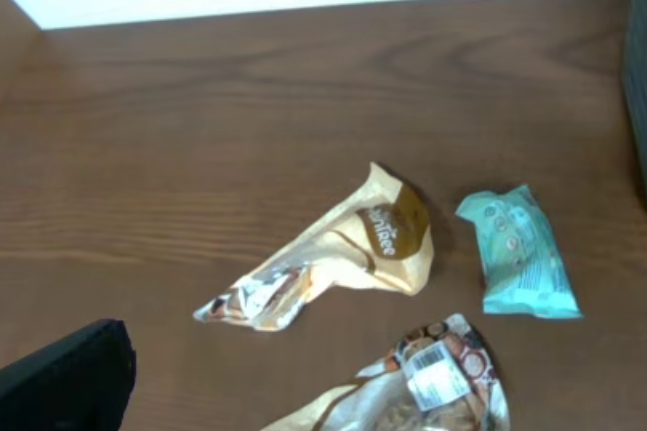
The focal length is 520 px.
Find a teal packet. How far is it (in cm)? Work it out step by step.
Location: (519, 255)
Edge pixels: (493, 193), (534, 316)
Apparent size = sqrt((534 - 493)**2 + (316 - 193)**2) = 130 px
Real size ~ 10.5 cm
Distance from the camera = focal length * real size / apparent size = 520 * 10.5 / 130 = 42.0 cm
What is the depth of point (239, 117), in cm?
60.4
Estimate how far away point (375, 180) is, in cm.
51.1
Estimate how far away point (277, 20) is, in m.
0.677
